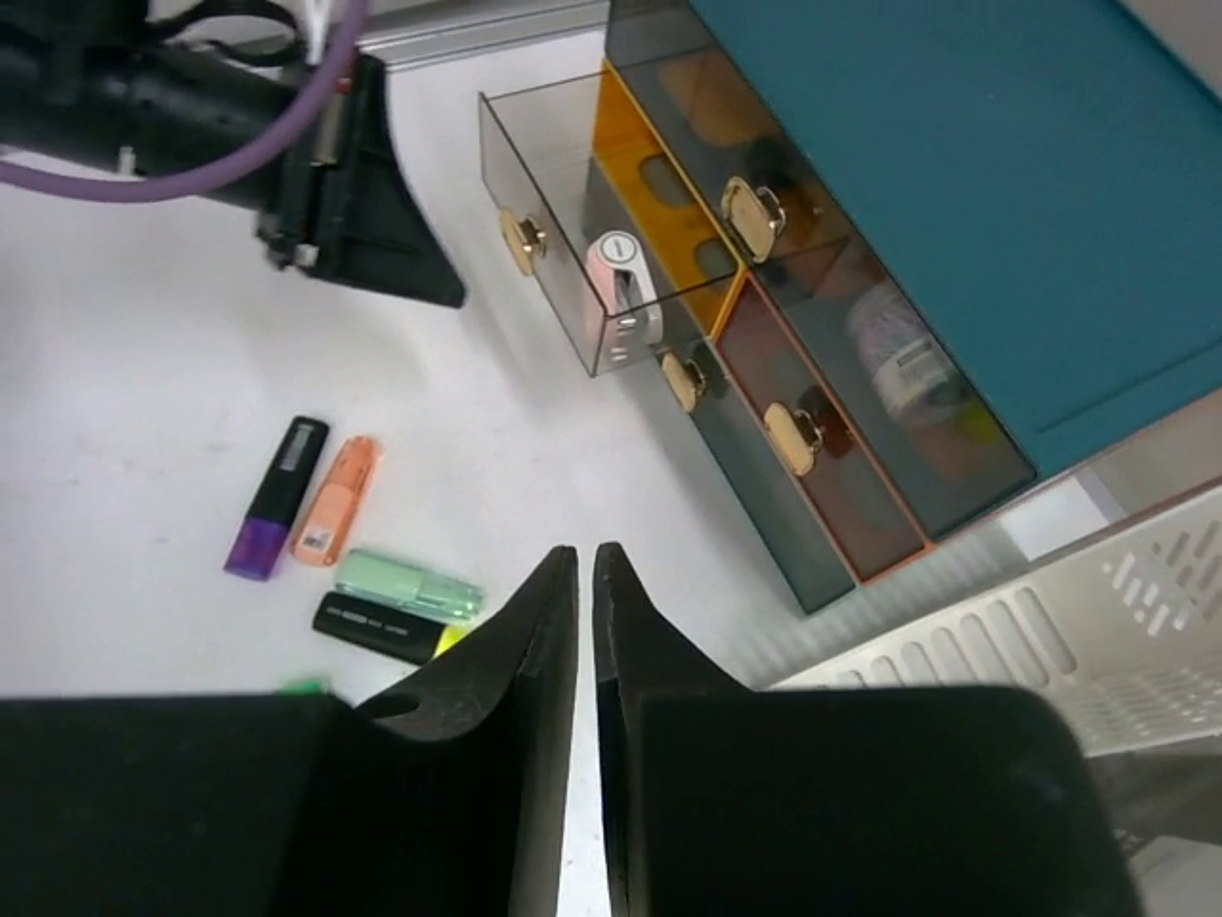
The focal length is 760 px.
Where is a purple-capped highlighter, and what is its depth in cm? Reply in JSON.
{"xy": [264, 530], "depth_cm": 43.5}
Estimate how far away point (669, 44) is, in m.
0.369
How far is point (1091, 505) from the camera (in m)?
0.535
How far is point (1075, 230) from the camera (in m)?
0.316
